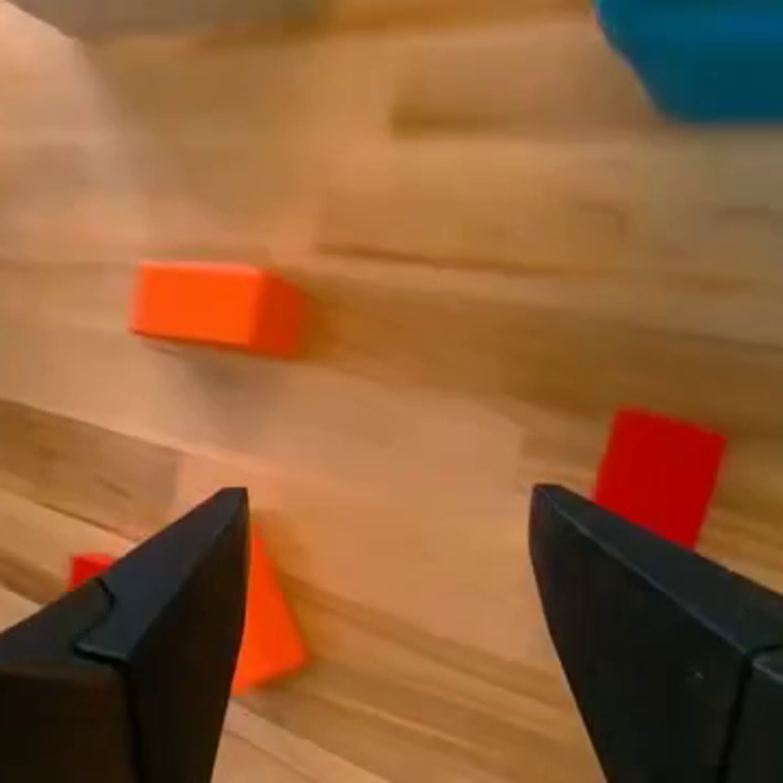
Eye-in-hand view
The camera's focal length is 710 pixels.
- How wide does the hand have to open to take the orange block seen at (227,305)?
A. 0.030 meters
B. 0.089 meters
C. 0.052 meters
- A
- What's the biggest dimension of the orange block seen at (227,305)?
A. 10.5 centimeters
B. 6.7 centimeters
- B
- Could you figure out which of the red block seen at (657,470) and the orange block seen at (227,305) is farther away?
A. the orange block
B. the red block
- A
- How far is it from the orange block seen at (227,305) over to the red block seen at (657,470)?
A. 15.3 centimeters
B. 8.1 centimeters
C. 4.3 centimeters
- A
